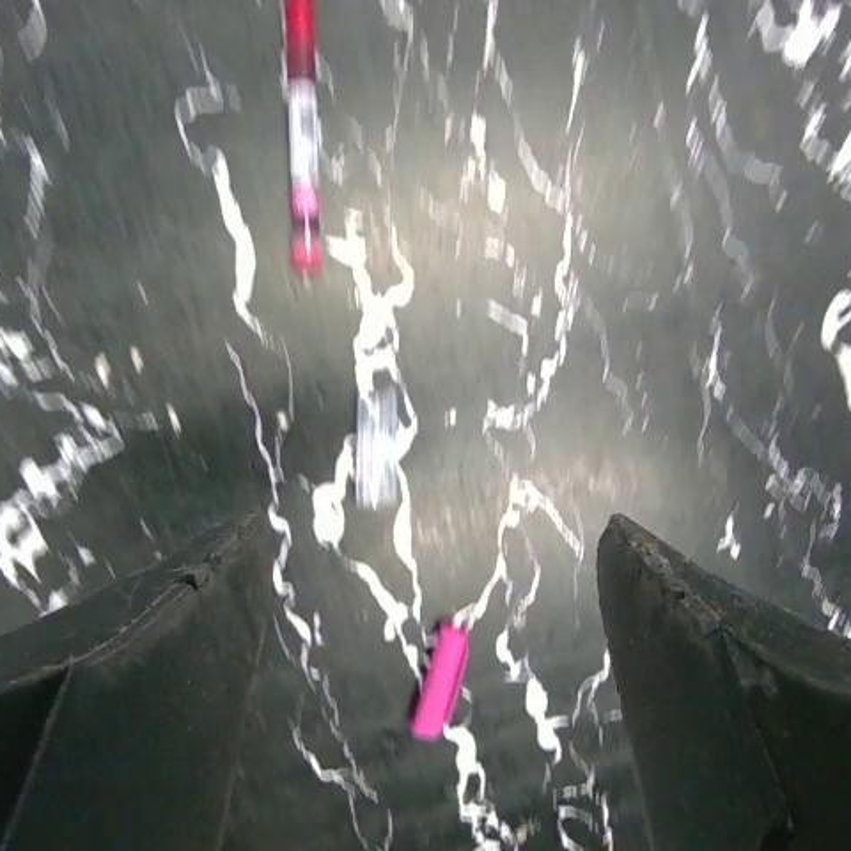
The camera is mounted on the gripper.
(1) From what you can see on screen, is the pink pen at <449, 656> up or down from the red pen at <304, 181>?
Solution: Down.
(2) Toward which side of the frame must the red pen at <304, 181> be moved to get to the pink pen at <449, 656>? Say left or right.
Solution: Right.
